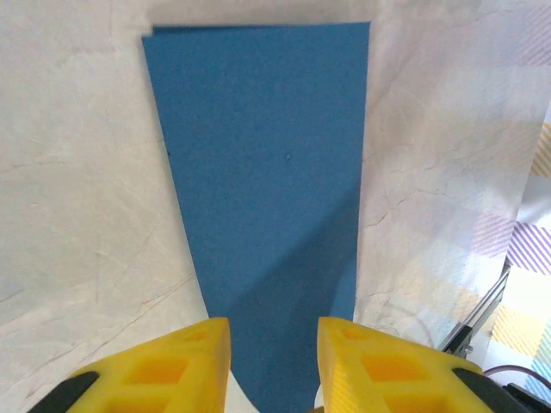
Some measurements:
Between the paper at column 267, row 155 and pixel column 37, row 198, the lens is nearest to pixel column 37, row 198.
Pixel column 65, row 120 sits 88 millimeters from the camera.
Looking through the camera, pixel column 504, row 155 is about 396 millimeters away.
The distance from the paper at column 267, row 155 to pixel column 65, row 120 is 72 millimeters.
